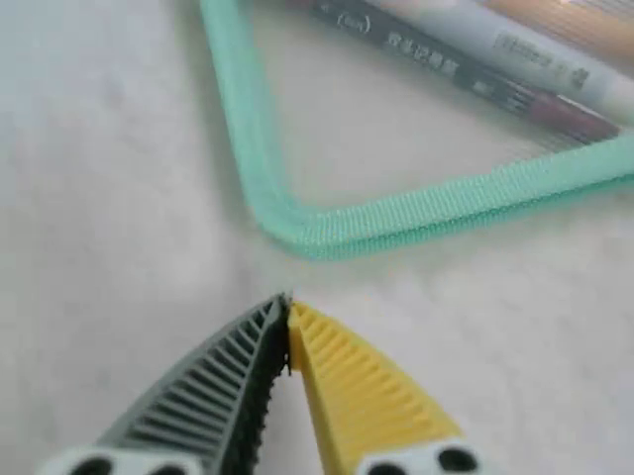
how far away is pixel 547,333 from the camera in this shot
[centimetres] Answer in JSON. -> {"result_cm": 15.8}
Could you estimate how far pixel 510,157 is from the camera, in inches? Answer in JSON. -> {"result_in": 6.7}
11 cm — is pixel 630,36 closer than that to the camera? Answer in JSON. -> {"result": false}
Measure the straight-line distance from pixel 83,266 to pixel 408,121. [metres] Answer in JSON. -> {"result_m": 0.144}
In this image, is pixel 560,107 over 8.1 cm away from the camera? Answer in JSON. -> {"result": true}
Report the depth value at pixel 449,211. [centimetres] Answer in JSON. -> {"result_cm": 16.2}
